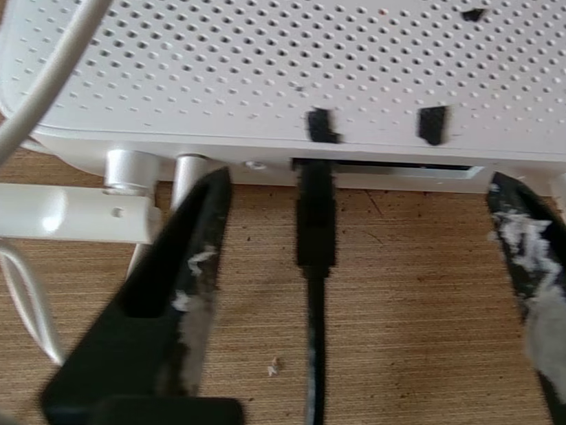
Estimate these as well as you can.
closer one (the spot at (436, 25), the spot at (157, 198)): spot at (436, 25)
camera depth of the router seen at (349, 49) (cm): 11.9
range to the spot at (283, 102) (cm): 11.6
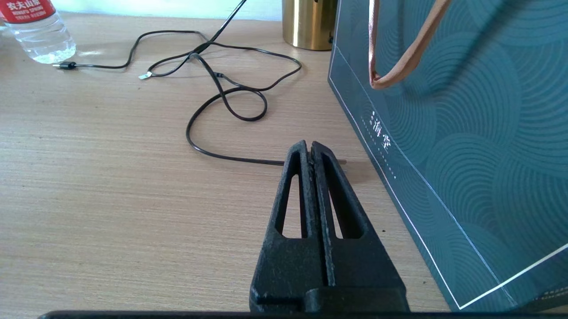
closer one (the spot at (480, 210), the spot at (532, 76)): spot at (532, 76)
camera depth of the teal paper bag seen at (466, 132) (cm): 17.6
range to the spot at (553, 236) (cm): 13.4
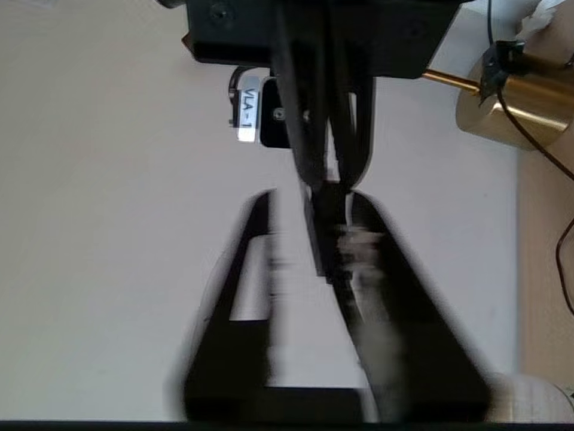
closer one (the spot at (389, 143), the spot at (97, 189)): spot at (97, 189)
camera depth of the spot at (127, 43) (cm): 52.0
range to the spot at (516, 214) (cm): 54.8
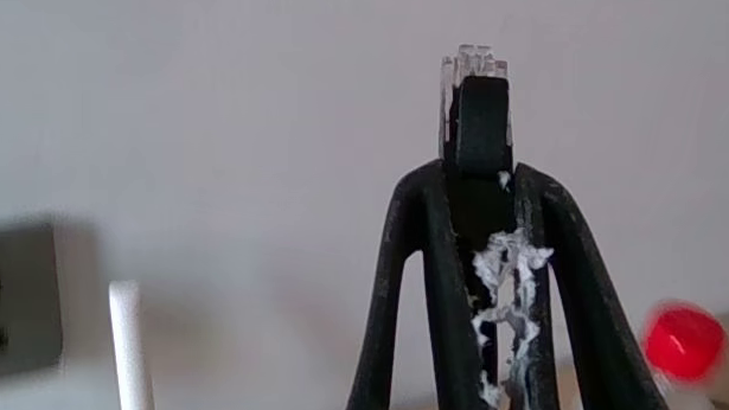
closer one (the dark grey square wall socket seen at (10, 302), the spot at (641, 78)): dark grey square wall socket seen at (10, 302)
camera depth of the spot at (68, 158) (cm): 33.8
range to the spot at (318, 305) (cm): 44.6
